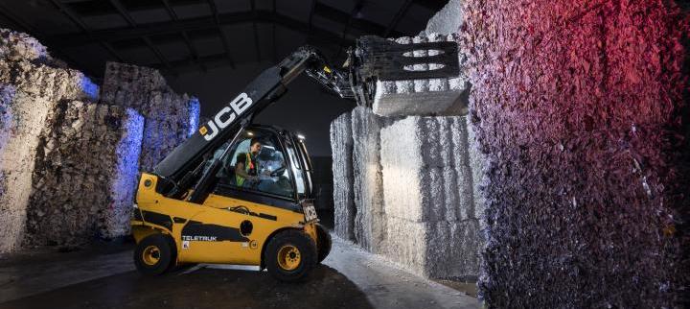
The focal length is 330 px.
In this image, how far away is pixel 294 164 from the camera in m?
4.46

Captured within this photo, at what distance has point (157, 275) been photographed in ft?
13.8

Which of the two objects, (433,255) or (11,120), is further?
(11,120)

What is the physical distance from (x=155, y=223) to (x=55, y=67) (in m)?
4.37

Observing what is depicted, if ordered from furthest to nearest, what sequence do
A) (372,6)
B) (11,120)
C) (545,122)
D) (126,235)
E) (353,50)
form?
(372,6), (126,235), (11,120), (353,50), (545,122)

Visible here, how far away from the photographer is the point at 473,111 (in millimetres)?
1624

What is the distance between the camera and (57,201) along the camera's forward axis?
6.04 m

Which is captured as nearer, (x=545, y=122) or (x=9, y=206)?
(x=545, y=122)

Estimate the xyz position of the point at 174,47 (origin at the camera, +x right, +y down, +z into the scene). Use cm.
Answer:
(-597, -375, 1166)

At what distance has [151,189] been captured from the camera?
4309 millimetres

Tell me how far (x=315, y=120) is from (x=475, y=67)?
40.2ft

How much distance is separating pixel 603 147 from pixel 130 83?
342 inches

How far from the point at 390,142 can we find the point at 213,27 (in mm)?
8426

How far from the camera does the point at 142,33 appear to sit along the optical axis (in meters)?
9.95

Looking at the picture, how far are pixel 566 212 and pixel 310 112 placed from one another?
12828 mm

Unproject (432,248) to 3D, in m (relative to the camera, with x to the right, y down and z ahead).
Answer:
(1.05, 1.12, 3.99)

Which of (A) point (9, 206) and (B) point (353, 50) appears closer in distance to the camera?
(B) point (353, 50)

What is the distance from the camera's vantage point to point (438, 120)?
4195 millimetres

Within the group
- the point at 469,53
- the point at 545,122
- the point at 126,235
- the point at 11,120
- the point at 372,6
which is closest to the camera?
the point at 545,122

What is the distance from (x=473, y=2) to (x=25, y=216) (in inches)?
296

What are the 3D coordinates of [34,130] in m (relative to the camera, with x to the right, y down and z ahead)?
(-5.27, -0.41, 5.62)

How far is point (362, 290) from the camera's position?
3701 millimetres

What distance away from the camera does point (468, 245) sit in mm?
4070
